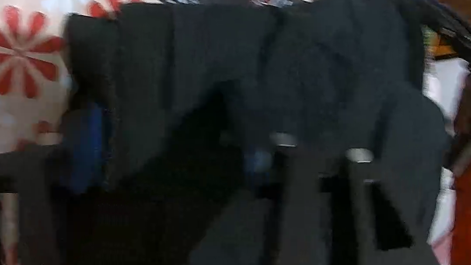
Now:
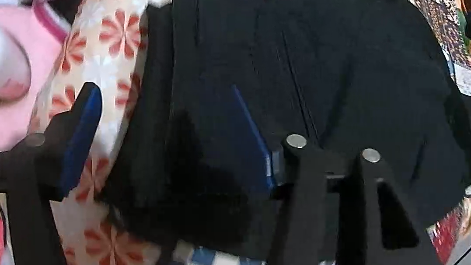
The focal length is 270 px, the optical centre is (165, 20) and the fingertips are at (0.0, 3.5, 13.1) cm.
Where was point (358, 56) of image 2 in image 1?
[379, 93]
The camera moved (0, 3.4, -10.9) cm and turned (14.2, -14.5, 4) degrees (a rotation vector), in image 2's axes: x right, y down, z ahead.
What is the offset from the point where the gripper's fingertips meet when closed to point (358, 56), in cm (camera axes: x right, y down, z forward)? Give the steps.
In image 1: (379, 93)
Lens distortion: too large to triangulate
Depth ≈ 18.1 cm
Right of the camera ≈ 16.1 cm
Down from the camera ≈ 3.0 cm
From the fingertips = (right, down, depth) - fingertips = (16.1, 3.0, 18.1) - (0.0, 3.5, 13.1) = (16.1, -0.5, 5.0) cm
Between the fingers? no
